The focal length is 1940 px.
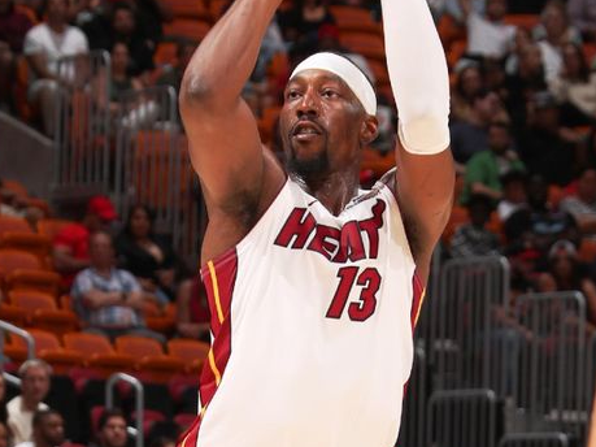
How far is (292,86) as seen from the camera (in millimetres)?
5538

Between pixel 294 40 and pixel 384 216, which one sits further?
pixel 294 40

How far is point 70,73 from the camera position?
1747 cm

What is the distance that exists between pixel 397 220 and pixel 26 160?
12.7 metres

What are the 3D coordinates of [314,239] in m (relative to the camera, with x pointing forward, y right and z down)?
(5.23, 0.05, 0.04)

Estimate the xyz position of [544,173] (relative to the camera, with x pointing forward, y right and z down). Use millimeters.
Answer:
(19065, 2425, -491)

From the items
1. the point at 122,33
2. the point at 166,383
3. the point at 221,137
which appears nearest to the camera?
the point at 221,137

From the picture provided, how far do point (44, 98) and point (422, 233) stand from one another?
12514 millimetres

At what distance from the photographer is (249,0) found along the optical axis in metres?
5.04

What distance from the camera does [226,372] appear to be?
513 centimetres

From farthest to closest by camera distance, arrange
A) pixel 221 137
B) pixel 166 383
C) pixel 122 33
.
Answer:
pixel 122 33, pixel 166 383, pixel 221 137

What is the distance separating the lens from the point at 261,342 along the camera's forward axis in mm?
5111

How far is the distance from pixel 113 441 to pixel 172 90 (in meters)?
4.28

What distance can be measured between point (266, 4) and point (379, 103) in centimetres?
1316

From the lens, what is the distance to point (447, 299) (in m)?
15.7

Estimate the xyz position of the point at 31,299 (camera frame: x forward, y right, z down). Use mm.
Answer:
(15489, -2129, 607)

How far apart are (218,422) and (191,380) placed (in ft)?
32.8

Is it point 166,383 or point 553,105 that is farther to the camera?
point 553,105

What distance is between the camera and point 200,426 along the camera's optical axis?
16.9ft

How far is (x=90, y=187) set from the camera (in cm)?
1728

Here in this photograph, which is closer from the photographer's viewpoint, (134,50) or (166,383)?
(166,383)

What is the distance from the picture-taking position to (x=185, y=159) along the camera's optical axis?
17.0 m

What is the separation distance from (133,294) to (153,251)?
73 centimetres
